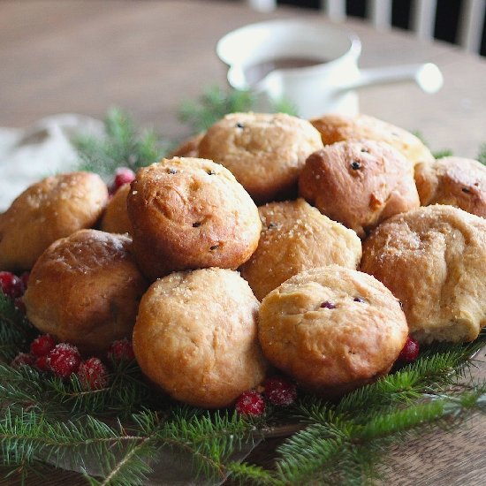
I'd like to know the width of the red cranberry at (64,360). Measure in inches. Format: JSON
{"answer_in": 0.7}
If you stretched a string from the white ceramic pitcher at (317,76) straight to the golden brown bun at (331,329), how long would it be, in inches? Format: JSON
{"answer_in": 11.5}
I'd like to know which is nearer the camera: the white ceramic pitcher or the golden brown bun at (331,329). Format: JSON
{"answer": "golden brown bun"}
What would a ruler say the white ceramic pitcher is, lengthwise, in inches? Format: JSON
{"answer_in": 6.6}
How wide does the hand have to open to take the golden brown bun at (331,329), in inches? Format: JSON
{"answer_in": 2.9}
